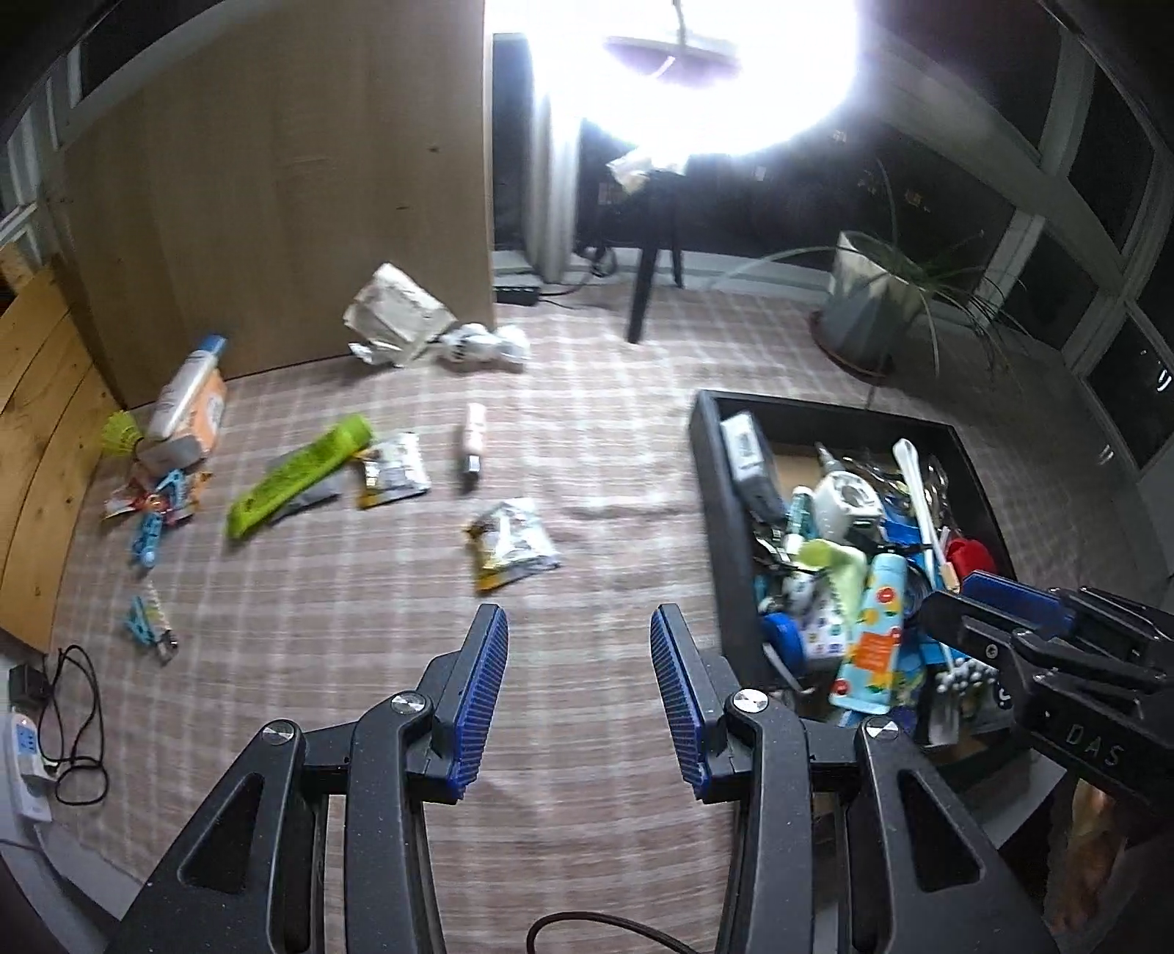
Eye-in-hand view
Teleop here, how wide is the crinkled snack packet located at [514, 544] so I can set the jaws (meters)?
Somewhere near 0.056 meters.
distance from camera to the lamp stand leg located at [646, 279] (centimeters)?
Maybe 42.6 centimeters.
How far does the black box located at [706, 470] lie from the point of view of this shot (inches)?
Depth: 13.5 inches.
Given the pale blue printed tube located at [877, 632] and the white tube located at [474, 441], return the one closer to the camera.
The pale blue printed tube is closest.
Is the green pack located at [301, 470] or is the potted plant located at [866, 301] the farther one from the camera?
The potted plant.
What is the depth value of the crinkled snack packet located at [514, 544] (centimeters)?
Roughly 32.2 centimeters.
